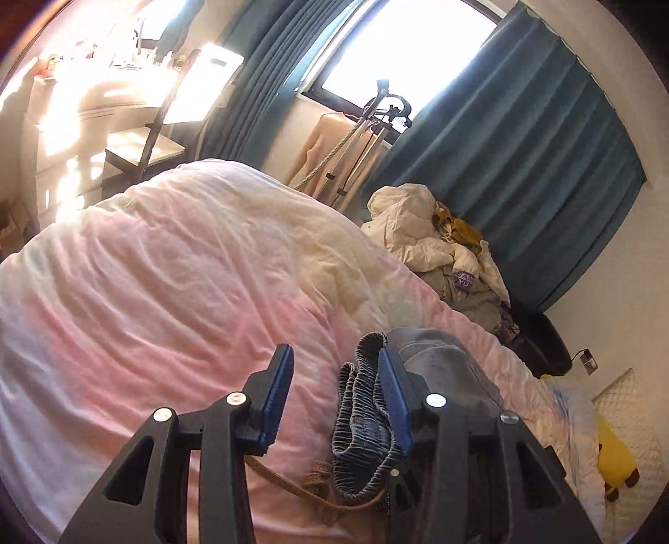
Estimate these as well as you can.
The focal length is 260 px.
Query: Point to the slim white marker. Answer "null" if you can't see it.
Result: null
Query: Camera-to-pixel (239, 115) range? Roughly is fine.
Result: It's roughly 1191 mm from the lens.
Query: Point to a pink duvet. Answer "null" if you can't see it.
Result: (146, 293)
